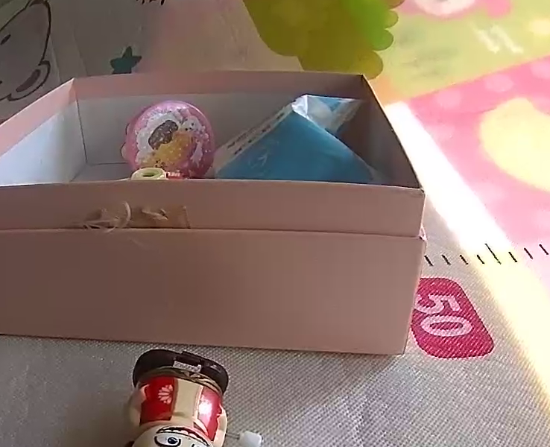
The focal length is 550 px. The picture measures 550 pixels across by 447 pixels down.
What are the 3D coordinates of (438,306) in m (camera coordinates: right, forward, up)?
(0.074, 0.242, -0.035)

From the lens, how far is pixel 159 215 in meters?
0.19

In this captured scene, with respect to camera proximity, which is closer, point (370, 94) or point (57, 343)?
point (57, 343)

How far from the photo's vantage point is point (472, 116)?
0.41 meters

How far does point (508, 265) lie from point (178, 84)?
9.14 inches

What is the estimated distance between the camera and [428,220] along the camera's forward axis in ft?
1.04

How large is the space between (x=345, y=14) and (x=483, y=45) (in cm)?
13.4

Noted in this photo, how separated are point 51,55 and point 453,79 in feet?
1.64

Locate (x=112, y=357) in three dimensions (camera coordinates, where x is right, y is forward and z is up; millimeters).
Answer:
(-63, 206, -52)

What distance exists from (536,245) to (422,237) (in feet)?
0.46

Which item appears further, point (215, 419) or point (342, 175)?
point (342, 175)

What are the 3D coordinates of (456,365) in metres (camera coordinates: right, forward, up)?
(0.073, 0.206, -0.053)

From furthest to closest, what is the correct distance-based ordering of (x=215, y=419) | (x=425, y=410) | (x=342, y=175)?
(x=342, y=175) → (x=425, y=410) → (x=215, y=419)

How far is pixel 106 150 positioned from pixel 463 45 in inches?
12.55

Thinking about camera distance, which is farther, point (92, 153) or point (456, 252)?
point (92, 153)

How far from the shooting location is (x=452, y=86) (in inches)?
17.41

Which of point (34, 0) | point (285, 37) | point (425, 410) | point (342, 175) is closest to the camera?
point (425, 410)

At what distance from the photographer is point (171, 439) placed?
0.12 metres

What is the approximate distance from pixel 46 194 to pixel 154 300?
5.6 centimetres

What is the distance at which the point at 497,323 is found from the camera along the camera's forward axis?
23.2 centimetres

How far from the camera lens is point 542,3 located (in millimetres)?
457

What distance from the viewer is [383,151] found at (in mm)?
260

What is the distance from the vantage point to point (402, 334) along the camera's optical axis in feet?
0.67
